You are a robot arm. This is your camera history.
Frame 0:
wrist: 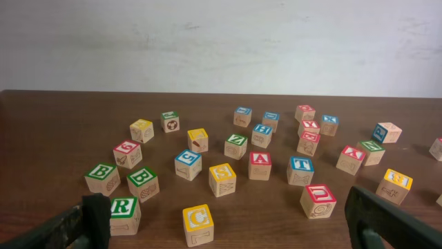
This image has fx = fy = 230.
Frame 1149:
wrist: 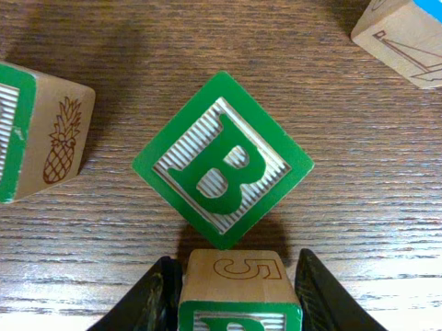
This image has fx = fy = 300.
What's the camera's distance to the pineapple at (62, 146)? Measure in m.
0.082 m.

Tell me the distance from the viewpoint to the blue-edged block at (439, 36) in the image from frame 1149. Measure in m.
0.066 m.

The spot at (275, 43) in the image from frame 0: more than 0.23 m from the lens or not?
Yep.

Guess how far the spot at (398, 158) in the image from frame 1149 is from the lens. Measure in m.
0.098 m.

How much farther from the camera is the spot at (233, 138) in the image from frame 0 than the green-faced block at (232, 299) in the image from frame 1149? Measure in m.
0.311 m.

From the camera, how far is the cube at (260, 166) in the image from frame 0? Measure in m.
0.330 m.

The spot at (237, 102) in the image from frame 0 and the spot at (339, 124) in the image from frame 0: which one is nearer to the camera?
The spot at (339, 124) in the image from frame 0.

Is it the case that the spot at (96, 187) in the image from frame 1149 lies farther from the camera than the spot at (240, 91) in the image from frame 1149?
Yep.

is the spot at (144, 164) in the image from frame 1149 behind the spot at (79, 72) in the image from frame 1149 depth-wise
Nope.

